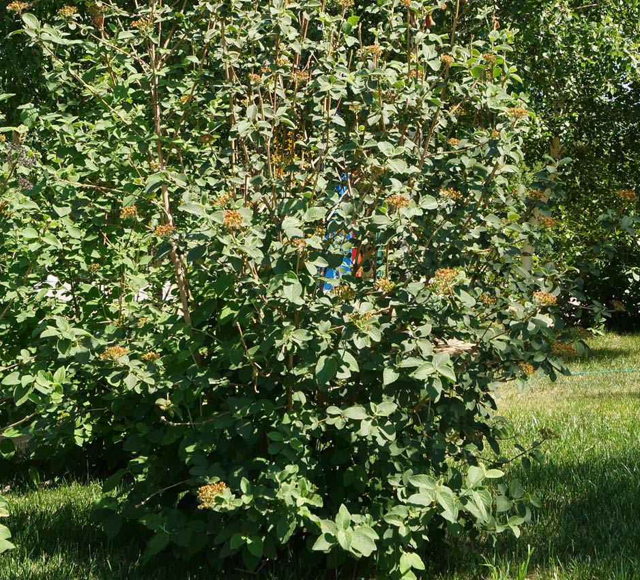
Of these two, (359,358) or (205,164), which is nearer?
(359,358)

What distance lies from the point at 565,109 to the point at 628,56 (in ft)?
6.19

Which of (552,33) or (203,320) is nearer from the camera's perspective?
(203,320)

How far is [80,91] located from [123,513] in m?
2.46

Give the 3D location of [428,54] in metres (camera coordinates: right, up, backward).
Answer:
(0.43, 0.94, -3.25)

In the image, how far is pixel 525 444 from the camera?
5.37 metres

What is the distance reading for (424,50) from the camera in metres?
3.27

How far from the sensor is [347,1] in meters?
3.65

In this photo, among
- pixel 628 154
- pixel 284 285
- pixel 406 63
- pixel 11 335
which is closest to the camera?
pixel 284 285

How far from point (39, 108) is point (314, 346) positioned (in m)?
2.02

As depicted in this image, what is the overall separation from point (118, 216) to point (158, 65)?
2.52 ft

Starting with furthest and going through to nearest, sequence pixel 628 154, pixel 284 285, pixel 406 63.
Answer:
pixel 628 154 > pixel 406 63 > pixel 284 285

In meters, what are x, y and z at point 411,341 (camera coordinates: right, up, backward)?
(0.32, -0.18, -2.85)

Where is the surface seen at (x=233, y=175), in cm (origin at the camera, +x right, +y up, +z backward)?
(-37, 49, -345)

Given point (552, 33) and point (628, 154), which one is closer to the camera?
point (552, 33)

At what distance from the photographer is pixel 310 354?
2.93 meters

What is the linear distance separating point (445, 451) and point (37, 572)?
179 centimetres

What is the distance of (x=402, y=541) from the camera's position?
2886 millimetres

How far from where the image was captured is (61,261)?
4.26 meters

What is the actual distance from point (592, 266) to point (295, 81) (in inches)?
57.3

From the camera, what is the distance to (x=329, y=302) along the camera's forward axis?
113 inches

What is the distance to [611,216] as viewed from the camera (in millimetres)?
3277

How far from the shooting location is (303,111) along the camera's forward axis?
3720 mm
